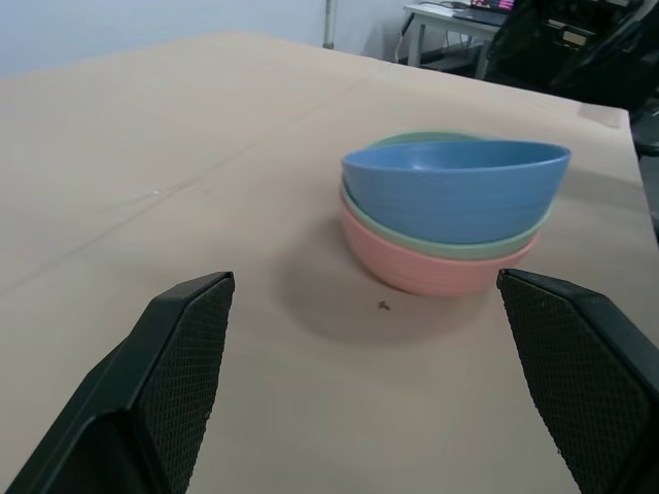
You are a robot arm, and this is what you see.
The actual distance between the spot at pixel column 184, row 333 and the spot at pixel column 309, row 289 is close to 20 centimetres.
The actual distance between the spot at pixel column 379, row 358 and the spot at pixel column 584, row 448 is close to 16 centimetres.
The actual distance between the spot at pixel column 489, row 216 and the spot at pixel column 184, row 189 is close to 26 centimetres.
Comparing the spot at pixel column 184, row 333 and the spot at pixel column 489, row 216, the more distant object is the spot at pixel column 489, row 216.
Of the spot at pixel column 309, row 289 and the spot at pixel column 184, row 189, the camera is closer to the spot at pixel column 309, row 289.
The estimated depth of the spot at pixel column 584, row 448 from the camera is 7 centimetres.
